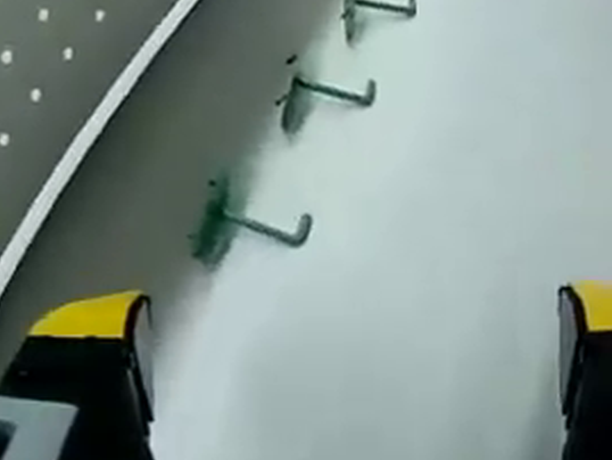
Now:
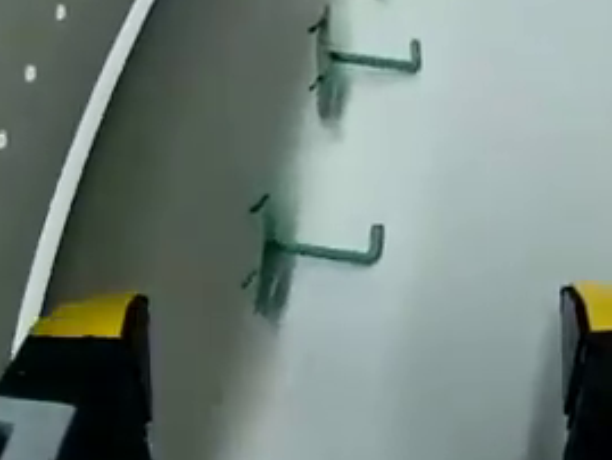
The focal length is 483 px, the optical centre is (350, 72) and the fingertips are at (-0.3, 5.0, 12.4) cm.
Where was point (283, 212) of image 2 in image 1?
[236, 191]
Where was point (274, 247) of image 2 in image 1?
[221, 216]
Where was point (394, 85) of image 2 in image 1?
[350, 112]
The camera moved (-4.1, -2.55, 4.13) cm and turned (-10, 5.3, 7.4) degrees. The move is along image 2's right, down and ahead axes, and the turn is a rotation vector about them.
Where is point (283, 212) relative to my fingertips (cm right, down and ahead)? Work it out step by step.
Match in image 1: (236, 191)
Lens distortion: small
Corrected for the turn = (236, 191) rotated by (10, -5.3, -7.4) degrees = (203, 123)
Parallax in y = 123 - 212 = -89 px
Pixels from centre = 123 - 72 = 51 px
Depth = (focal length × move down - pixels from centre × move ahead) / parallax = (483 × (-2.55) - 51 × 4.13) / (-89) = (-1231.65 - 210.63) / (-89) = -1442.28 / (-89) = 16.2 cm
Right of the camera ≈ -2.4 cm
Down from the camera ≈ 4.9 cm
From the fingertips = (right, down, depth) - fingertips = (-2.4, 4.9, 16.2) - (-0.3, 5.0, 12.4) = (-2.1, -0.1, 3.8) cm
If I closed now, would that point be between the fingertips? no
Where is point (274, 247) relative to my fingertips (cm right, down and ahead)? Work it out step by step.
Match in image 1: (221, 216)
Lens distortion: small
Corrected for the turn = (221, 216) rotated by (10, -5.3, -7.4) degrees = (192, 149)
Parallax in y = 149 - 247 = -98 px
Pixels from centre = 149 - 72 = 77 px
Depth = (focal length × move down - pixels from centre × move ahead) / parallax = (483 × (-2.55) - 77 × 4.13) / (-98) = (-1231.65 - 318.01) / (-98) = -1549.66 / (-98) = 15.8 cm
Right of the camera ≈ -2.7 cm
Down from the camera ≈ 6.0 cm
From the fingertips = (right, down, depth) - fingertips = (-2.7, 6.0, 15.8) - (-0.3, 5.0, 12.4) = (-2.4, 1.0, 3.4) cm
If I closed now, would that point be between the fingertips? no
